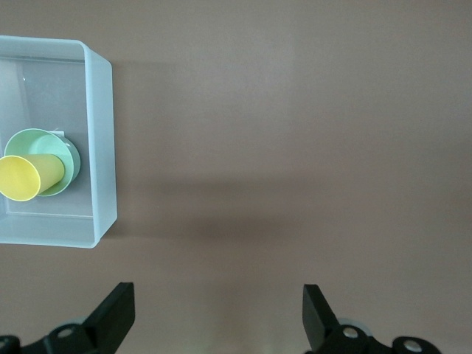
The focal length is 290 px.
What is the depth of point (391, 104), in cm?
51.7
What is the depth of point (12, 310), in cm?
62.8
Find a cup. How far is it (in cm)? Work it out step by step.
Location: (26, 175)
Edges: (32, 154), (32, 198)
Span in pixels = 198 - 154 = 44 px
Real span ≈ 7.2 cm
Distance = focal length · real span / span in pixels = 290 · 7.2 / 44 = 47.5 cm
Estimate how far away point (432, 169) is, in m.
0.546
